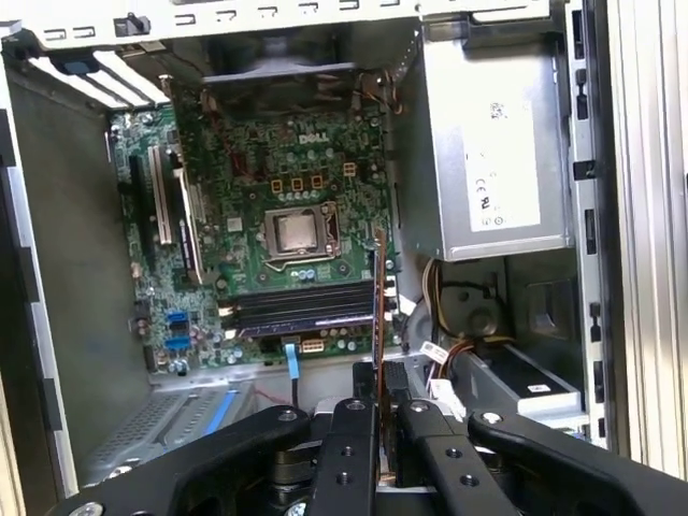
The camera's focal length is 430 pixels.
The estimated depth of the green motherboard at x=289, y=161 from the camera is 38.6 centimeters.
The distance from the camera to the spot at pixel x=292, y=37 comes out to 24.2 centimeters.
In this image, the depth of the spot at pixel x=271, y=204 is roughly 39.1 centimeters.
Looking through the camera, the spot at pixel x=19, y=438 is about 23.8 centimeters away.
